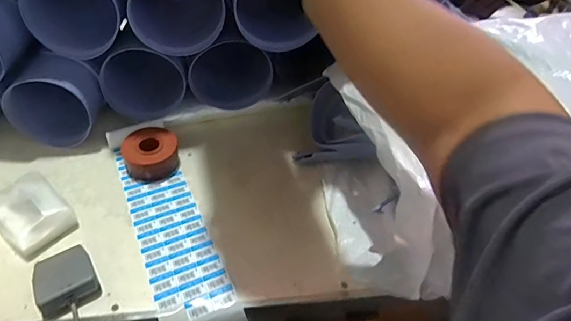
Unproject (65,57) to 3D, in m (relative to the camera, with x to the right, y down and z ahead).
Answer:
(-0.417, -0.194, 0.691)

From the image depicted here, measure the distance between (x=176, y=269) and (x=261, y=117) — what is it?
14.10 inches

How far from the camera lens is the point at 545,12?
1256 mm

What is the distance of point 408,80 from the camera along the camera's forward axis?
310mm

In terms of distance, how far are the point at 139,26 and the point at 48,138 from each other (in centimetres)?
29.5

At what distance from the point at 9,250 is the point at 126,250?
0.603ft

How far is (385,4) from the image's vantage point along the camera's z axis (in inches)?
12.10

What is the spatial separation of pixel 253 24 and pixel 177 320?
463mm

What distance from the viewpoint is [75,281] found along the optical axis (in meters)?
0.531

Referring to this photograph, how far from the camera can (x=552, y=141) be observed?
0.853 ft

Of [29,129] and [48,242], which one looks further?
[29,129]

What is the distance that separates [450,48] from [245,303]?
43.2 cm

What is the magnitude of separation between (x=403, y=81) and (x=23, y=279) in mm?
583

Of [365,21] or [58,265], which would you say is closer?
[365,21]

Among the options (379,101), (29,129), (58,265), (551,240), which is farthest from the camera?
(29,129)

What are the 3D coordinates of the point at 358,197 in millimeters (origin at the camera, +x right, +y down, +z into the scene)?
(120, 61, 716)

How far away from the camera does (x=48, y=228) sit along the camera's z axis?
1.886 feet

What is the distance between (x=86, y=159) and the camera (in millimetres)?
726

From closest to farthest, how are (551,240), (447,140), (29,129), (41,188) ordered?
(551,240), (447,140), (41,188), (29,129)

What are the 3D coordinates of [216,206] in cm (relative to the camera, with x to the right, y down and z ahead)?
(-12.1, 7.9, 67.8)

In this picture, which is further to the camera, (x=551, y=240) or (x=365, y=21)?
(x=365, y=21)

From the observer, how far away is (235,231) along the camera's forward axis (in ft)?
2.142

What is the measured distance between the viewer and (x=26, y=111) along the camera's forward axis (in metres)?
0.694
